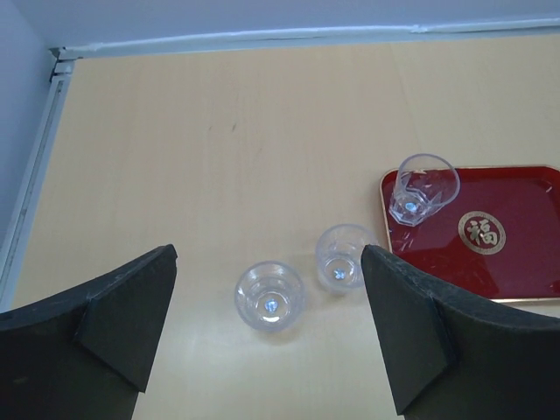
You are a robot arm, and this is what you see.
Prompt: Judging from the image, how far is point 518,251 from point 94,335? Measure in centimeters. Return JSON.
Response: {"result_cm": 44.4}

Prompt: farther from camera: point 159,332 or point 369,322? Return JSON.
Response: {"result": "point 369,322"}

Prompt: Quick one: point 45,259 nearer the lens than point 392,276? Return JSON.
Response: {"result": false}

